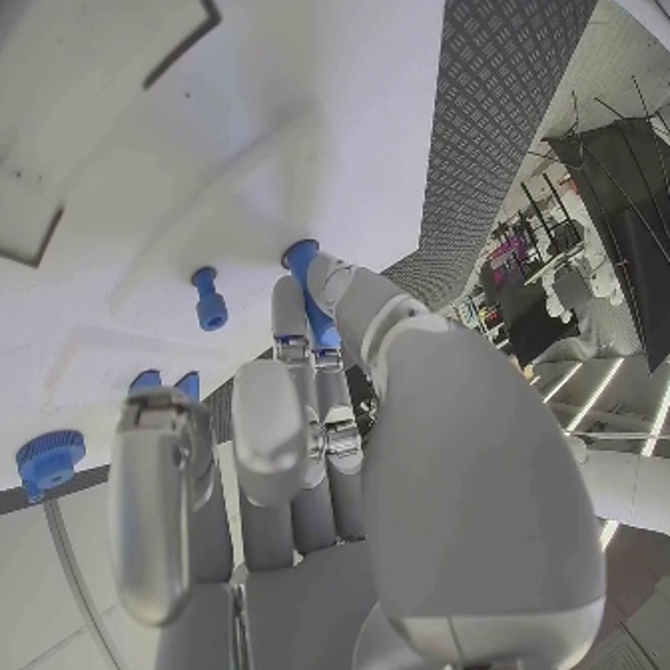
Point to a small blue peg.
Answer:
(304, 260)

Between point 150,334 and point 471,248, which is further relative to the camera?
point 471,248

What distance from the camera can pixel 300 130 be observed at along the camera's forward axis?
88 millimetres

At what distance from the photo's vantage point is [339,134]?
9.8cm

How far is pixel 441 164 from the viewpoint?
0.149 meters

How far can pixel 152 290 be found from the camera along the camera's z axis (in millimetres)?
108

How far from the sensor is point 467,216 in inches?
8.80

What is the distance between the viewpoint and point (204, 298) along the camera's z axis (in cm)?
11.2

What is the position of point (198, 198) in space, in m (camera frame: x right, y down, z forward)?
(-0.050, -0.040, 0.088)

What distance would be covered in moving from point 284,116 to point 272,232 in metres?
0.049

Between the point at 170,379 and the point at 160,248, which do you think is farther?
the point at 170,379

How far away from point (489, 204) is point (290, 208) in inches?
8.02

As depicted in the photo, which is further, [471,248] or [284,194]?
[471,248]

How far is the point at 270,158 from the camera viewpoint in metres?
0.092

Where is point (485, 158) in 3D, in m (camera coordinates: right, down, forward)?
(0.099, -0.103, 0.154)

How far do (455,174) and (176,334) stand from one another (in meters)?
0.193

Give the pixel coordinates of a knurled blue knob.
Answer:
(48,461)

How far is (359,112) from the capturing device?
9.2 centimetres

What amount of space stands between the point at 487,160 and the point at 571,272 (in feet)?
7.800
